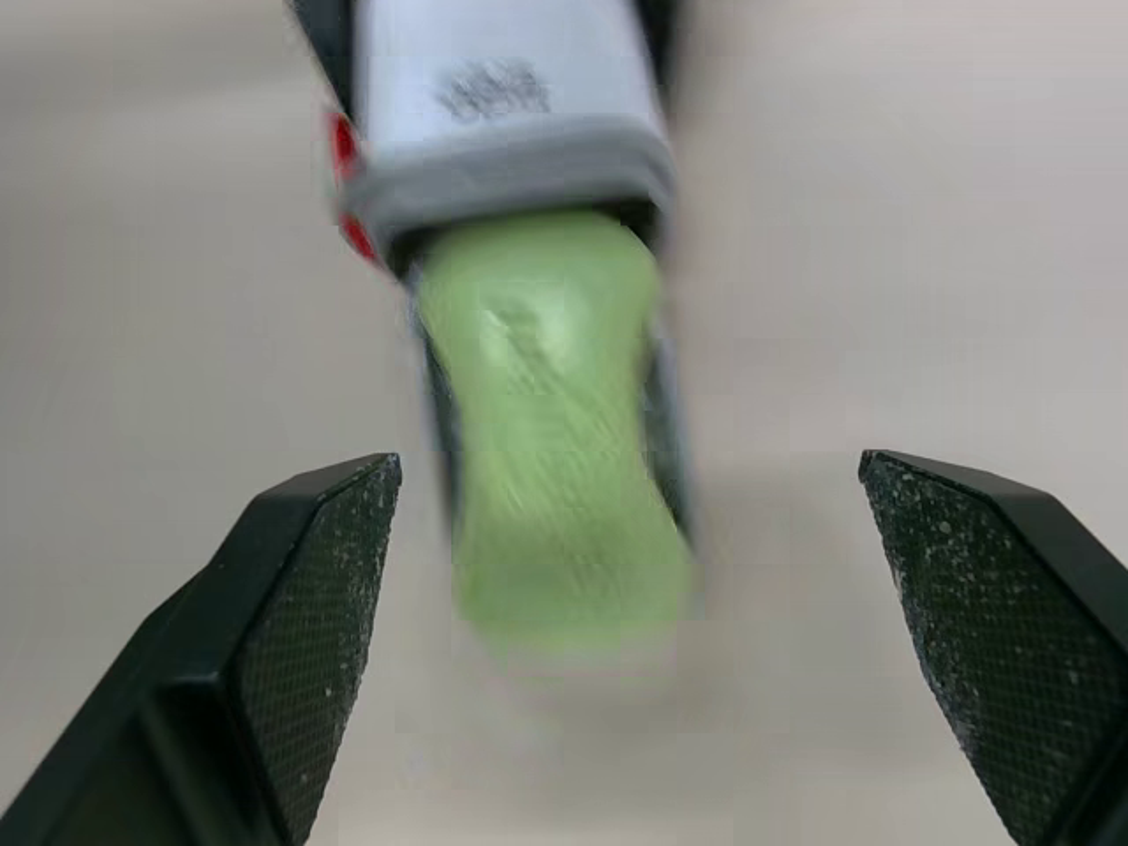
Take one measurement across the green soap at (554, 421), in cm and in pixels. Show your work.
Actual size ≈ 7.7 cm
Endpoints: (529, 215), (583, 647)
Size in pixels = √((583 − 529)² + (647 − 215)²) = 435 px
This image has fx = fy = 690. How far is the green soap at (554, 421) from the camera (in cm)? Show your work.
Depth = focal length × actual size / size in pixels = 690 × 7.7 / 435 = 12.2 cm
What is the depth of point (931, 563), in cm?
8.5
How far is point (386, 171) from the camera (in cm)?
12.4
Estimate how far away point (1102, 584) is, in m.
0.06
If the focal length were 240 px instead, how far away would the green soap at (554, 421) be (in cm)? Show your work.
Depth = focal length × actual size / size in pixels = 240 × 7.7 / 435 = 4.2 cm
